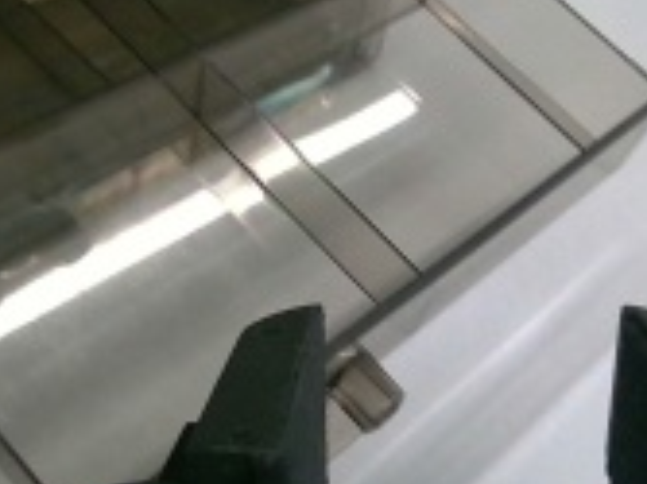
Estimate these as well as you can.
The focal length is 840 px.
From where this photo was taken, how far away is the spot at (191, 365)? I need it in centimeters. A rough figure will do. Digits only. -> 19
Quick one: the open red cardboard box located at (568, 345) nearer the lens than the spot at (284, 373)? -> Not found
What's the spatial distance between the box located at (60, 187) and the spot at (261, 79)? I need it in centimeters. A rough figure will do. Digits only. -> 6
